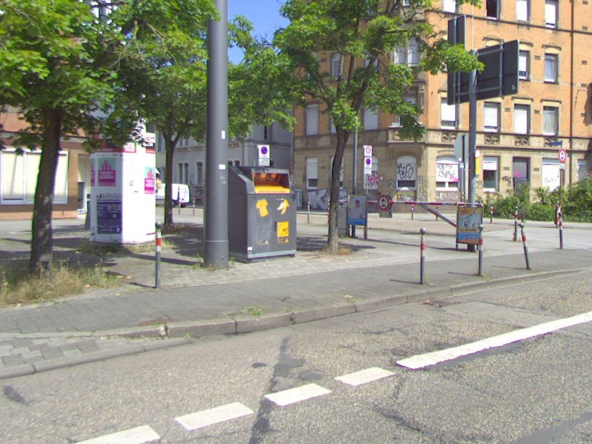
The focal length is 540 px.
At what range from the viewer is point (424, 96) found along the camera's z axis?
30.9 metres

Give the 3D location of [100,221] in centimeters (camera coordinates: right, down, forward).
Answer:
(-419, -2, 1193)

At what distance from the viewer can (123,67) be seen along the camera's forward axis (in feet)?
27.4

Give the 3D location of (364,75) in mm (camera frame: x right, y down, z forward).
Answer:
(1490, -3041, 11420)

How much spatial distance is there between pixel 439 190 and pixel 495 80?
19.3 m

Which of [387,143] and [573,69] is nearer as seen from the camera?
[387,143]

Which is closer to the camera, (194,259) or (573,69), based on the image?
(194,259)

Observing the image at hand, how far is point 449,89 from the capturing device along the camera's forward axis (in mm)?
14067

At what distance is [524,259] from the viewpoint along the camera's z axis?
11.4 meters

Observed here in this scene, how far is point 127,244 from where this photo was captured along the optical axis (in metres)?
12.0

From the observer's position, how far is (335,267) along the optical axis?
10.00 metres

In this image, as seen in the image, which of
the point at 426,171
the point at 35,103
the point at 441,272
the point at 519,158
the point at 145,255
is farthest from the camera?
the point at 519,158

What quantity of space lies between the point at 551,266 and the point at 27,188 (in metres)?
21.0

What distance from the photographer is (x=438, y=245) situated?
1402cm

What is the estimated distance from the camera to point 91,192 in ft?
39.6

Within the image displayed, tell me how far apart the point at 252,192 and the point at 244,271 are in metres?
1.50

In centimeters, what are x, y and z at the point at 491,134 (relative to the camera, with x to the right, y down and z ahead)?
(1220, -526, 3266)

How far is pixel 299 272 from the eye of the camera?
31.3 ft

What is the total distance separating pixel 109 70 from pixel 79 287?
2.97 meters

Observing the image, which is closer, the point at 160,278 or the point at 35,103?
the point at 35,103

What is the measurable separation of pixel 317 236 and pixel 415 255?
15.3 ft

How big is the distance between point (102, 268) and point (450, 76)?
977 cm

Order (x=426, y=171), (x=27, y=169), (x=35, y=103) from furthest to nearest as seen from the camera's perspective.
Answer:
(x=426, y=171)
(x=27, y=169)
(x=35, y=103)
